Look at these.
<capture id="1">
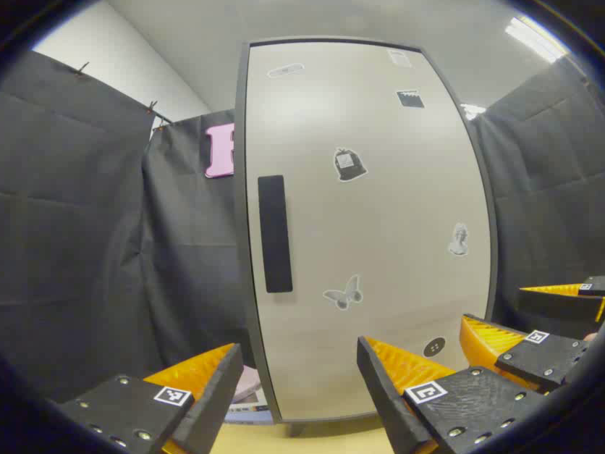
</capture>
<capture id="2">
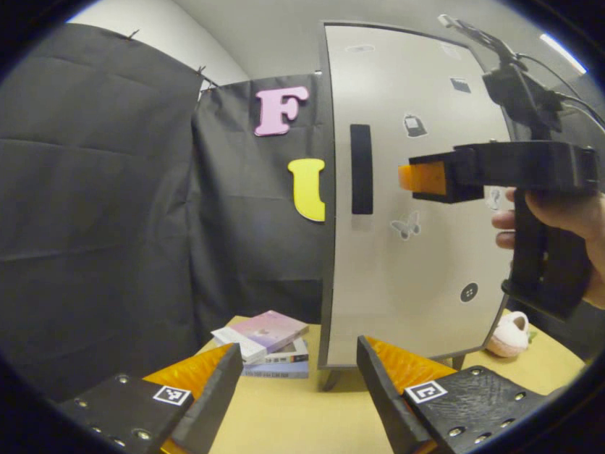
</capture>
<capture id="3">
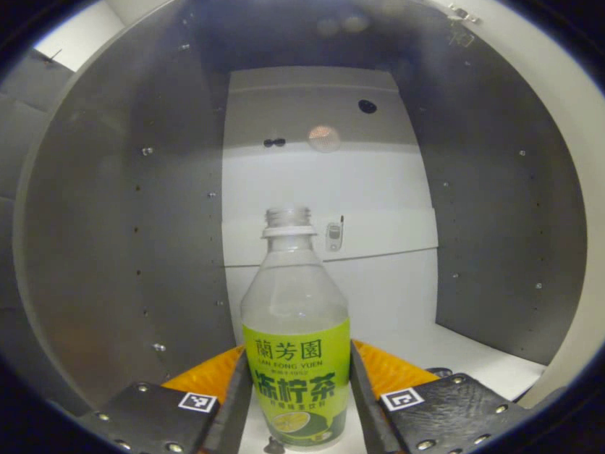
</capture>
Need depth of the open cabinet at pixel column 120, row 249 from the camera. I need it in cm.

11.1

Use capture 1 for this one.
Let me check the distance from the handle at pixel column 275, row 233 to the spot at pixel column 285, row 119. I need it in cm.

18.9

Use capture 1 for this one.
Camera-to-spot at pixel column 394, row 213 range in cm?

28.4

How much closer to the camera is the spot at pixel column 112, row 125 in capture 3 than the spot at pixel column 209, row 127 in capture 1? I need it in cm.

95.0

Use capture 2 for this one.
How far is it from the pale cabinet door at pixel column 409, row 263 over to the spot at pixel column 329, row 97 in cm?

34.5

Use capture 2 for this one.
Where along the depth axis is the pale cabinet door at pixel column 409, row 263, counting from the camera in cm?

34.6

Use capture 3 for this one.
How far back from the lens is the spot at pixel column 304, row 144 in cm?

36.5

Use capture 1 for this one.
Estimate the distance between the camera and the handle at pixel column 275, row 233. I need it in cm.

25.8

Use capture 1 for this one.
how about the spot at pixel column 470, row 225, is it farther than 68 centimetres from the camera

No.

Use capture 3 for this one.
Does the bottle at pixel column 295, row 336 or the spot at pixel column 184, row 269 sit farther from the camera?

spot at pixel column 184, row 269

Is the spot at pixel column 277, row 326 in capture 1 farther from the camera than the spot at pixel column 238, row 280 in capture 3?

No.

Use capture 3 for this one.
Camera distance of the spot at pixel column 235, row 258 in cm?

33.4

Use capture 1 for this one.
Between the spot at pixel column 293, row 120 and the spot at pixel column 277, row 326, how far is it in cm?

32.3

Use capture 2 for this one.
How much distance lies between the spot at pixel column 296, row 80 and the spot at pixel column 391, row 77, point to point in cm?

94.4

